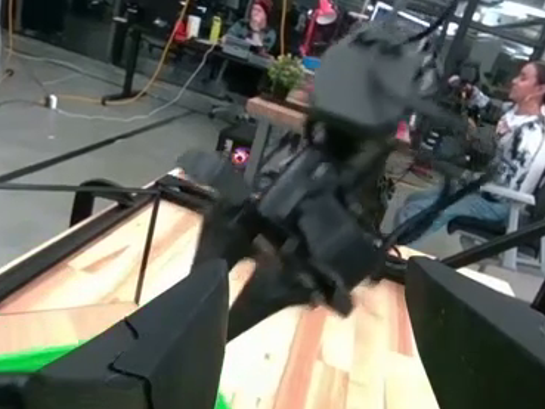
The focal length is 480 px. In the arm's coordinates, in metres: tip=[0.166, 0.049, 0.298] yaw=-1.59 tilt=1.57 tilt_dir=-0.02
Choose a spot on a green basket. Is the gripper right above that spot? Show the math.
Green basket: pixel (25, 356)
Spot straight below the gripper: below the image
Gap right in the image ≈ -0.152 m
Gap up in the image ≈ 0.246 m
Image right, in the arm's axes = (cos(yaw), sin(yaw)) = (cos(-1.59), sin(-1.59)) = (-0.019, -1.000)
Image up, in the arm's axes = (-sin(yaw), cos(yaw)) = (1.000, -0.019)
Move = gap right * image right + gap up * image up = -0.152 * (-0.019, -1.000) + 0.246 * (1.000, -0.019) = (0.249, 0.147) m
New position = tip + move = (0.166, 0.049) + (0.249, 0.147) = (0.415, 0.196) m
Distance to move = sqrt(0.249^2 + 0.147^2) = 0.289 m
Lined up (within 0.02 m)? 0.289 >= 0.02, so no
